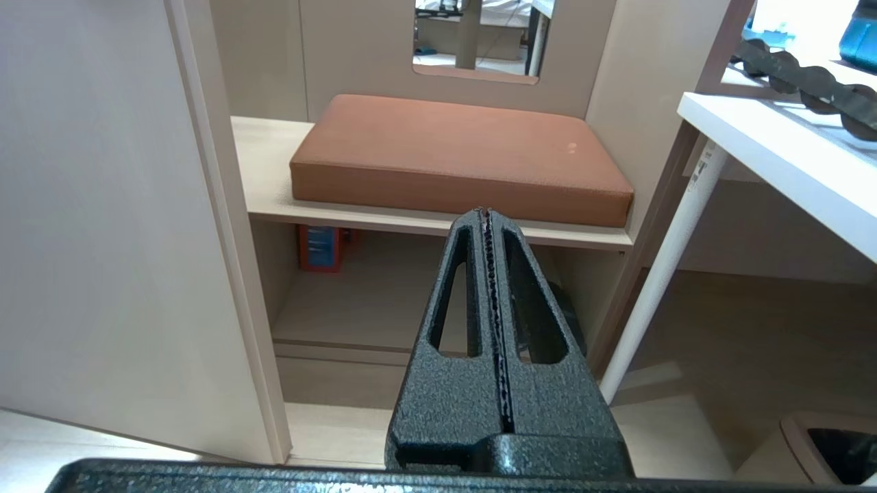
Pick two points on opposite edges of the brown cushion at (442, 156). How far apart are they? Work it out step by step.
Real span ≈ 68.1 cm
Opposite edges: (300, 144), (620, 172)
Apparent span = sqrt((620 - 300)^2 + (172 - 144)^2) = 321 px
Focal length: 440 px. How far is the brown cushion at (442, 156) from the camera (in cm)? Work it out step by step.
Distance from the camera = focal length * real span / apparent span = 440 * 68.1 / 321 = 93.3 cm
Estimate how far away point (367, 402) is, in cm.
103.1
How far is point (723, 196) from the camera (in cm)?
140.3
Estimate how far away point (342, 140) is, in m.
0.948
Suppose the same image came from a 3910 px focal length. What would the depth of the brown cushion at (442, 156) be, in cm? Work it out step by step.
Distance from the camera = focal length * real span / apparent span = 3910 * 68.1 / 321 = 829.5 cm
